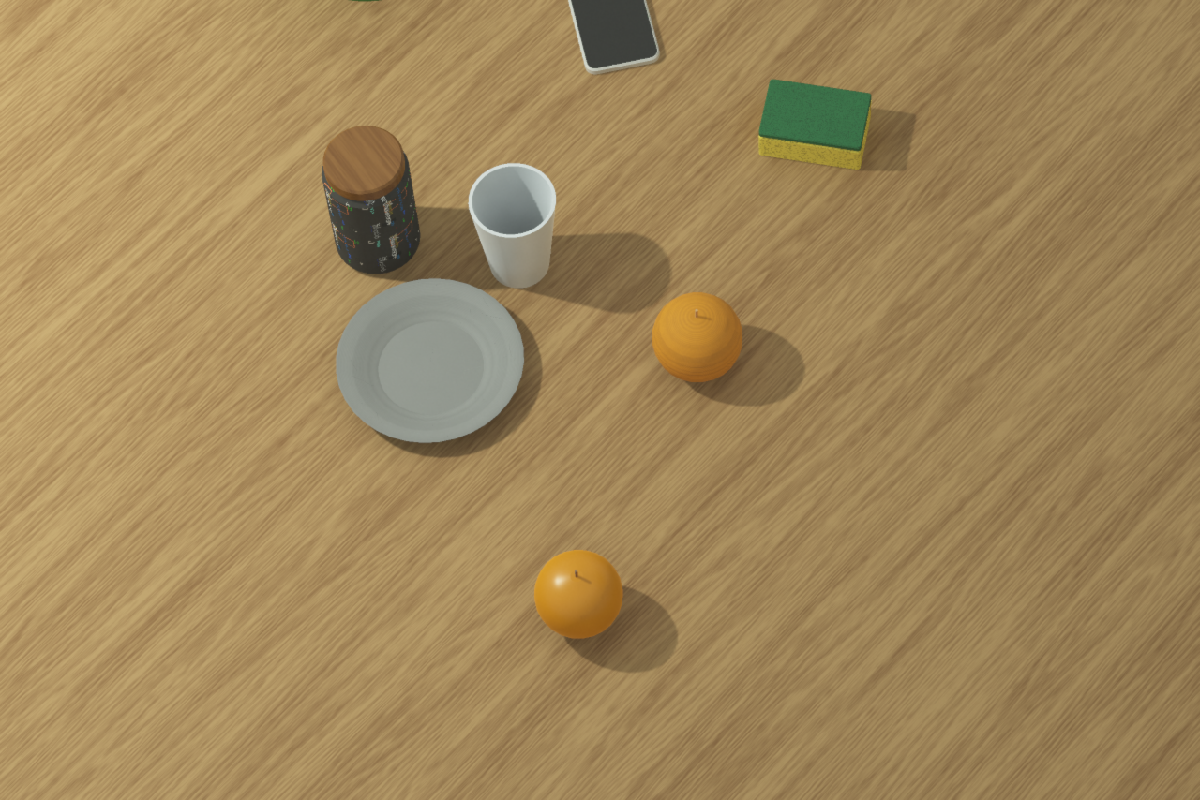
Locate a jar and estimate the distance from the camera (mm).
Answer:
(370, 200), 3093 mm

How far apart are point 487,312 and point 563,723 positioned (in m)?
0.39

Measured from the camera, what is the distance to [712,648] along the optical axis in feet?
9.88

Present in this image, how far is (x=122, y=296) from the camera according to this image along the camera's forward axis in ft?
10.50

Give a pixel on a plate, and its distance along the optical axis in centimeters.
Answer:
[429,361], 315.2 centimeters

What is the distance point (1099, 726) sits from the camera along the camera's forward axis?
2963 millimetres

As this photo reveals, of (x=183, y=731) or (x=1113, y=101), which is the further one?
(x=1113, y=101)

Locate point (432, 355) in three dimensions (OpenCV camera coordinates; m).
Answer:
(-0.146, -0.039, 3.154)

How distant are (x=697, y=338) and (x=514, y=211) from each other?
0.22 metres

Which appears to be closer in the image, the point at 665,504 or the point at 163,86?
the point at 665,504

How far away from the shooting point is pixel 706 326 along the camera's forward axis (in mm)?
3080

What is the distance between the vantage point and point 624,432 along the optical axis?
10.216 feet

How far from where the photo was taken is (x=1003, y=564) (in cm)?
303.8

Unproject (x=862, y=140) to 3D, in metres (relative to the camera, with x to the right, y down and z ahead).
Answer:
(0.233, -0.230, 3.212)

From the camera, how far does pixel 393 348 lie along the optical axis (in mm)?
3159

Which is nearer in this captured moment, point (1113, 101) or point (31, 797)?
point (31, 797)

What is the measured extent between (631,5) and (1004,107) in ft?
1.16

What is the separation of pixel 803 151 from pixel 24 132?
27.86 inches

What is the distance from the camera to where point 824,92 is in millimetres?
3229
